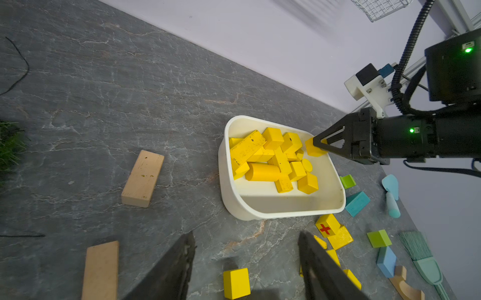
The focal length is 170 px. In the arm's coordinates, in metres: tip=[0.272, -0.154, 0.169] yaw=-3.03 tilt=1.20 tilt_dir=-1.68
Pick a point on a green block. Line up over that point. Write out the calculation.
Green block: at (379, 240)
Spot straight below the gripper: (179, 269)
Gap right in the image ≈ 0.419 m
Gap up in the image ≈ 0.063 m
Image right, in the arm's axes = (cos(yaw), sin(yaw)) = (cos(-3.03), sin(-3.03)) = (-0.994, -0.111)
Image up, in the arm's axes = (-sin(yaw), cos(yaw)) = (0.111, -0.994)
Move = gap right * image right + gap up * image up = 0.419 * (-0.994, -0.111) + 0.063 * (0.111, -0.994) = (-0.409, -0.109) m
Goal = tip + move = (0.272, -0.154) + (-0.409, -0.109) = (-0.137, -0.263) m
Distance to move = sqrt((-0.409)^2 + (-0.109)^2) = 0.423 m
Lined up before moving (within 0.02 m)? 0.423 >= 0.02, so no
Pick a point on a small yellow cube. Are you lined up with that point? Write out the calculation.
Small yellow cube: at (236, 282)
Spot straight below the gripper: (179, 269)
Gap right in the image ≈ 0.064 m
Gap up in the image ≈ -0.012 m
Image right, in the arm's axes = (cos(yaw), sin(yaw)) = (cos(-3.03), sin(-3.03)) = (-0.994, -0.111)
Image up, in the arm's axes = (-sin(yaw), cos(yaw)) = (0.111, -0.994)
Move = gap right * image right + gap up * image up = 0.064 * (-0.994, -0.111) + (-0.012) * (0.111, -0.994) = (-0.065, 0.005) m
Goal = tip + move = (0.272, -0.154) + (-0.065, 0.005) = (0.207, -0.149) m
Distance to move = sqrt((-0.065)^2 + 0.005^2) = 0.065 m
Lined up (within 0.02 m)? 0.065 >= 0.02, so no
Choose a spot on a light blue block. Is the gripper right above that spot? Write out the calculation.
Light blue block: at (358, 200)
Spot straight below the gripper: (179, 269)
Gap right in the image ≈ 0.383 m
Gap up in the image ≈ 0.140 m
Image right, in the arm's axes = (cos(yaw), sin(yaw)) = (cos(-3.03), sin(-3.03)) = (-0.994, -0.111)
Image up, in the arm's axes = (-sin(yaw), cos(yaw)) = (0.111, -0.994)
Move = gap right * image right + gap up * image up = 0.383 * (-0.994, -0.111) + 0.140 * (0.111, -0.994) = (-0.365, -0.182) m
Goal = tip + move = (0.272, -0.154) + (-0.365, -0.182) = (-0.093, -0.336) m
Distance to move = sqrt((-0.365)^2 + (-0.182)^2) = 0.408 m
Lined up (within 0.02 m)? 0.408 >= 0.02, so no
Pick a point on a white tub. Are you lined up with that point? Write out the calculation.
White tub: at (252, 200)
Spot straight below the gripper: (179, 269)
Gap right in the image ≈ 0.102 m
Gap up in the image ≈ 0.097 m
Image right, in the arm's axes = (cos(yaw), sin(yaw)) = (cos(-3.03), sin(-3.03)) = (-0.994, -0.111)
Image up, in the arm's axes = (-sin(yaw), cos(yaw)) = (0.111, -0.994)
Move = gap right * image right + gap up * image up = 0.102 * (-0.994, -0.111) + 0.097 * (0.111, -0.994) = (-0.091, -0.108) m
Goal = tip + move = (0.272, -0.154) + (-0.091, -0.108) = (0.181, -0.262) m
Distance to move = sqrt((-0.091)^2 + (-0.108)^2) = 0.141 m
Lined up (within 0.02 m)? 0.141 >= 0.02, so no
